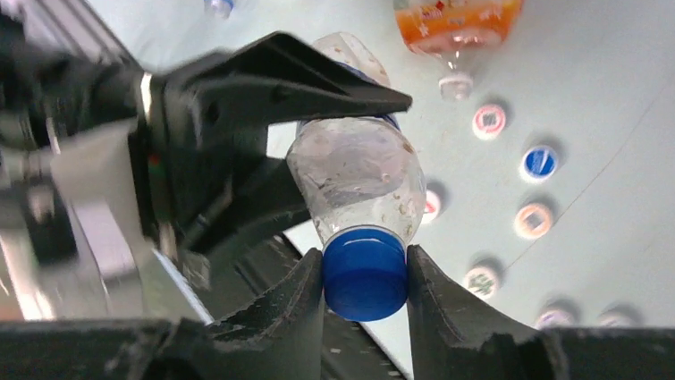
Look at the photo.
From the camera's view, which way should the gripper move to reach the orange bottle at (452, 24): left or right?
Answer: Right.
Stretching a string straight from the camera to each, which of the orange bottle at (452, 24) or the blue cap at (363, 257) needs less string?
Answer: The blue cap.
